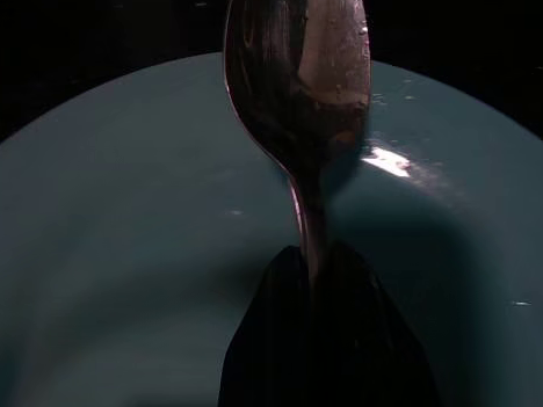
- Say whether the spoon at x=299, y=56 is located less than 7.6 centimeters from the camera that shot this. Format: JSON
- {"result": false}
- Which lies at a shorter distance from the camera: pixel x=85, y=158 or pixel x=51, y=385? Format: JSON
- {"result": "pixel x=51, y=385"}
- Range to pixel x=412, y=213? Measure in cm. Roughly is fine. Format: JSON
- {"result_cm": 14}
- Estimate the camera's range to pixel x=149, y=281. Measure in cm. Roughly is fine. Format: JSON
- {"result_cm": 13}
- Need depth of pixel x=513, y=375 from the camera. Measure in cm. Roughly is fine. Format: JSON
- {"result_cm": 11}
- Estimate the camera's range to pixel x=533, y=175. Measure in cm. Roughly is fine. Format: JSON
- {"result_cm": 13}
- Estimate, in the real 3D scene, the distance from pixel x=533, y=175 to pixel x=513, y=375. Measure in cm. Roughly is fine. Format: JSON
- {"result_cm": 5}
- How much distance separates the camera from pixel x=203, y=296? Measure in cm. Roughly is fine. Format: JSON
- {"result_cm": 13}
